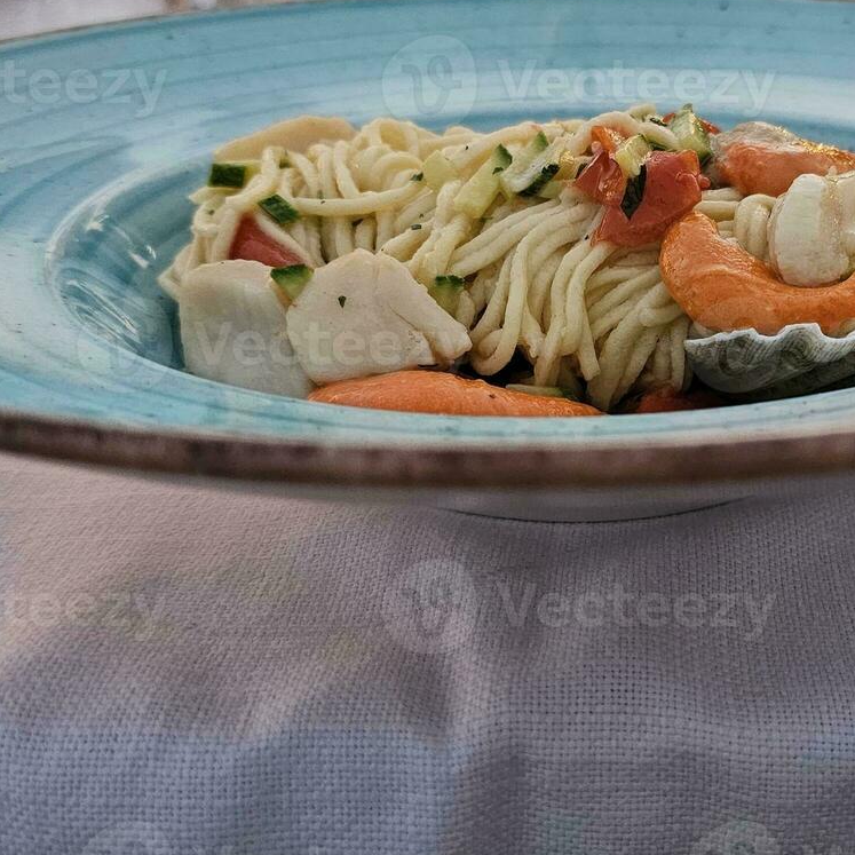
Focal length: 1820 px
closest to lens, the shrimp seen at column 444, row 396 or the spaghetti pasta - the shrimp
